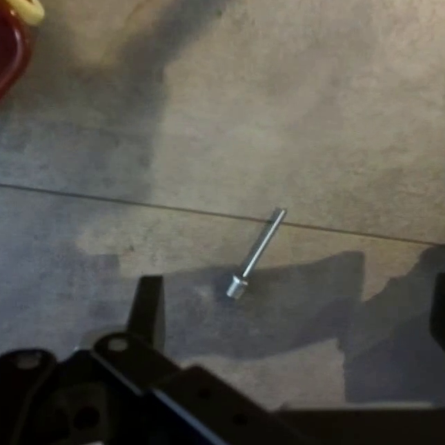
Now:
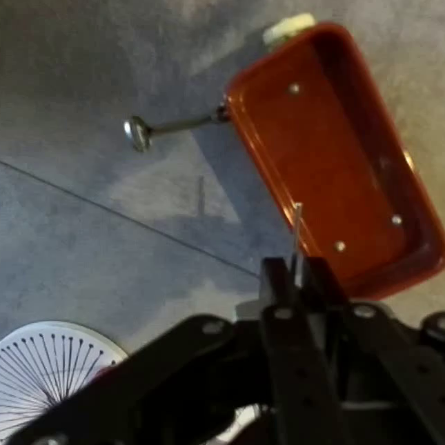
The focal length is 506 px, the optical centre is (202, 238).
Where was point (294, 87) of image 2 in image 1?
out of view
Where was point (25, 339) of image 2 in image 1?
out of view
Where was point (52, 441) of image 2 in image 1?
on the gripper
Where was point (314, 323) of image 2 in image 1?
on the gripper
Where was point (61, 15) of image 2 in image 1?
out of view
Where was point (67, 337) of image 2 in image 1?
out of view
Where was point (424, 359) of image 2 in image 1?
on the gripper
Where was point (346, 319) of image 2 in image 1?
on the gripper
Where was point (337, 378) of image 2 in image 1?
on the gripper
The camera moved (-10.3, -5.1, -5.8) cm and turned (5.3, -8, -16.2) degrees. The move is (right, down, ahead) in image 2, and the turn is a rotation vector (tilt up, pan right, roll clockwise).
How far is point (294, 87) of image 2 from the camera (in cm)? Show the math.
Same point in image 1: out of view, so can't triangulate
Estimated depth: about 19.5 cm
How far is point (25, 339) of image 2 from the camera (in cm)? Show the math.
Same point in image 1: out of view, so can't triangulate
Estimated depth: about 27.7 cm
